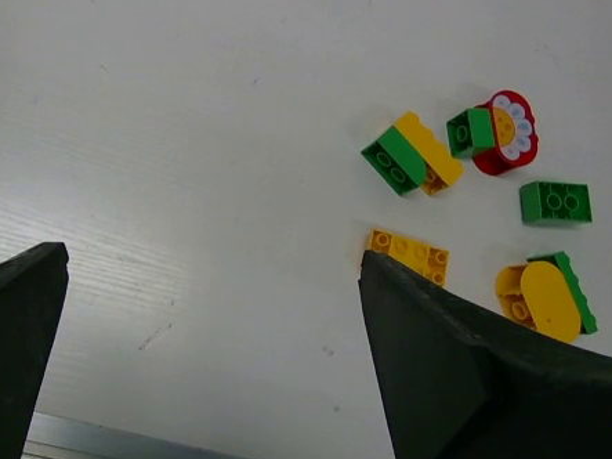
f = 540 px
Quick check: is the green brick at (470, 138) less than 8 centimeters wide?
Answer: yes
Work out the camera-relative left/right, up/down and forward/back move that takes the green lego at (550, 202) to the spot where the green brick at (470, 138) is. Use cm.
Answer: left by 7.2 centimeters; up by 5.0 centimeters; back by 1.4 centimeters
